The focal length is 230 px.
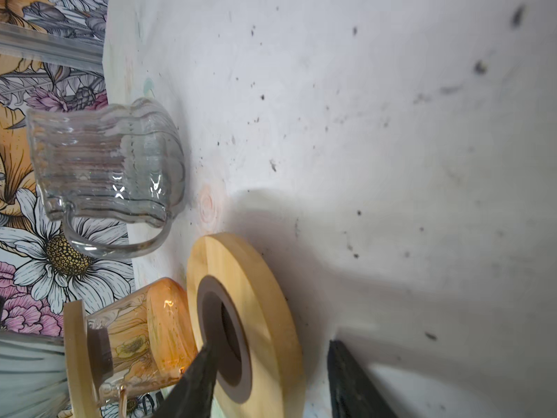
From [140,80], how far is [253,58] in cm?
25.4

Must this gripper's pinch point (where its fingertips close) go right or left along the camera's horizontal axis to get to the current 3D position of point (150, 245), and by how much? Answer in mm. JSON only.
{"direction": "left", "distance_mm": 91}

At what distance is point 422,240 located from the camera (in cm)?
6.6

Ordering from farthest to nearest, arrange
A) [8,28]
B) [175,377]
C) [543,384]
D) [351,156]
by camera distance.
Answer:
[8,28]
[175,377]
[351,156]
[543,384]

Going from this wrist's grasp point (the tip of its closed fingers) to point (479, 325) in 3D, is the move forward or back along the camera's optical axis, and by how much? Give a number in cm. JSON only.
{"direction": "back", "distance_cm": 3.4}

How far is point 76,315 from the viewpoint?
182mm

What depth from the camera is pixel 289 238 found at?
0.354ft

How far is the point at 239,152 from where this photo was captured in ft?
0.435

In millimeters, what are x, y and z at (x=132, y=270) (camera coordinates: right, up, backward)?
(-421, -168, -658)

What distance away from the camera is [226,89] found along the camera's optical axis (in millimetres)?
136

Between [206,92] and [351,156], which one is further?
[206,92]

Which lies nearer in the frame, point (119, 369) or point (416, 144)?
point (416, 144)

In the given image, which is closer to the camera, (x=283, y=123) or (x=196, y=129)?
(x=283, y=123)

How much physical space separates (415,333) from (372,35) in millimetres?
83

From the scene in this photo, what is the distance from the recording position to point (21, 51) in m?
0.519

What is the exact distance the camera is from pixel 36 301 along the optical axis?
1.746ft

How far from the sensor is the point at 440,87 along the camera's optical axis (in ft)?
0.195

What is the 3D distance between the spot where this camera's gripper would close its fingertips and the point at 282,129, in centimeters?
8.8

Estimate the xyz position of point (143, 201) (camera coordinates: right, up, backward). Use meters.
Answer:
(-0.107, 0.005, -0.183)

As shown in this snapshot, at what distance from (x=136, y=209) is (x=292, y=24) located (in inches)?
6.52

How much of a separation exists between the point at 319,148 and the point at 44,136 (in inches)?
6.93

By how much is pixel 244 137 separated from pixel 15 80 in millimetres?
726

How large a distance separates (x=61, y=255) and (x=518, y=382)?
2.578 ft

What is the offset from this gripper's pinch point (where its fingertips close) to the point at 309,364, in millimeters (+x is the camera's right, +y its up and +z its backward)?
(18, -13, -16)

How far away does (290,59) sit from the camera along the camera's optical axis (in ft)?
0.315

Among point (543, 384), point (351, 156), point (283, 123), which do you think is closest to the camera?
point (543, 384)

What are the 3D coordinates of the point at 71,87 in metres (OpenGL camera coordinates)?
(-0.511, 0.280, -0.579)
